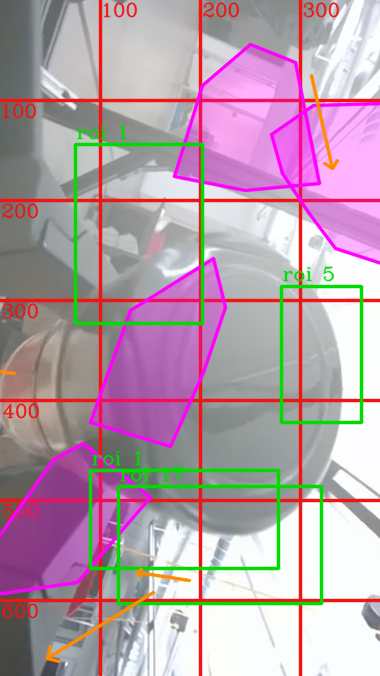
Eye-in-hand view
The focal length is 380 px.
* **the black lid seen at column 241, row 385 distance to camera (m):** 0.07
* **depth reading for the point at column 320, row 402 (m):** 0.07
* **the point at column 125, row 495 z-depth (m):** 0.06
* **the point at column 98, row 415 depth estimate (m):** 0.06
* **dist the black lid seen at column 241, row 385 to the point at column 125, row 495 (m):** 0.03
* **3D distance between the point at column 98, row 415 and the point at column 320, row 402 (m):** 0.04
